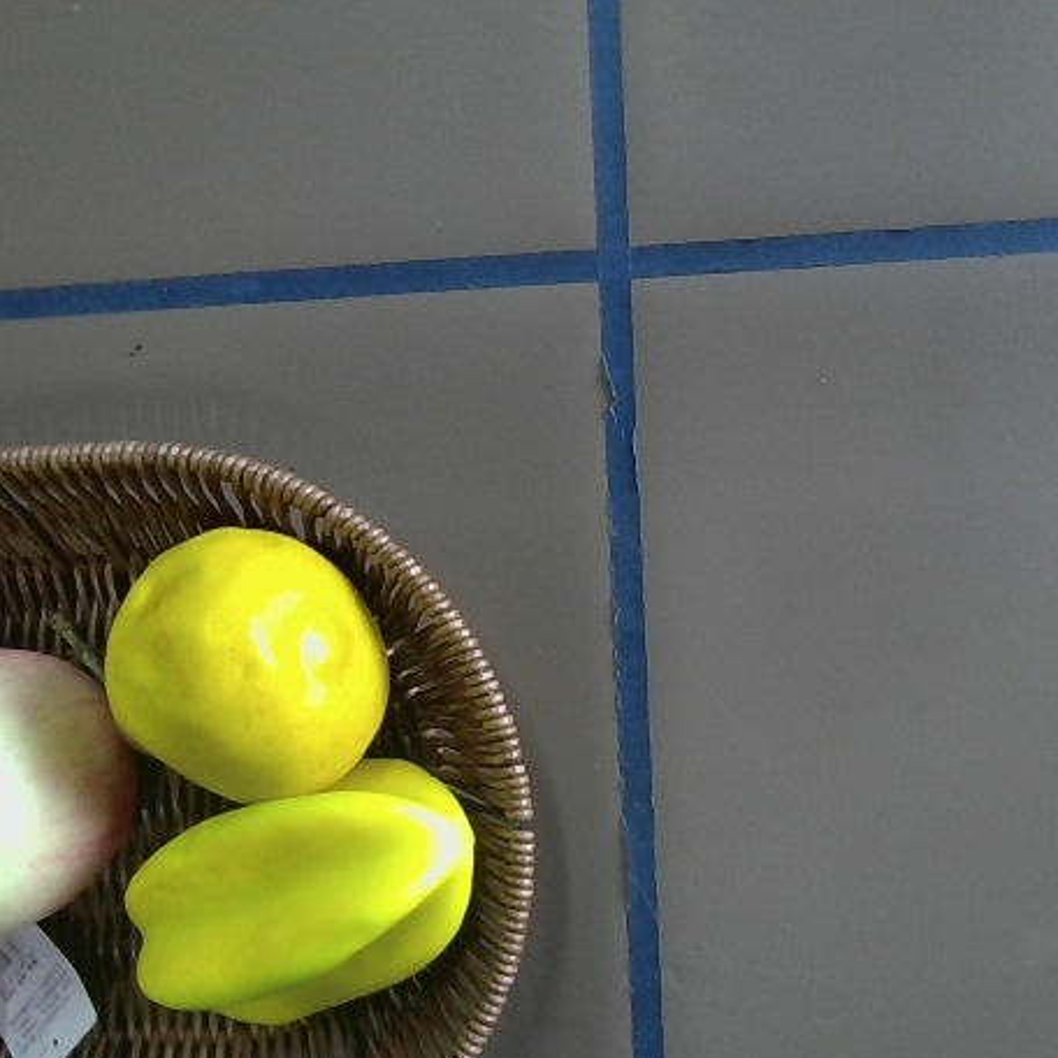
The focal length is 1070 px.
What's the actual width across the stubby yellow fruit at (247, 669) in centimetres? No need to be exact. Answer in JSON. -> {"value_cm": 7}
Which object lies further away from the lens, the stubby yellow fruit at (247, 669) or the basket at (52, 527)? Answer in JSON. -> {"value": "basket"}
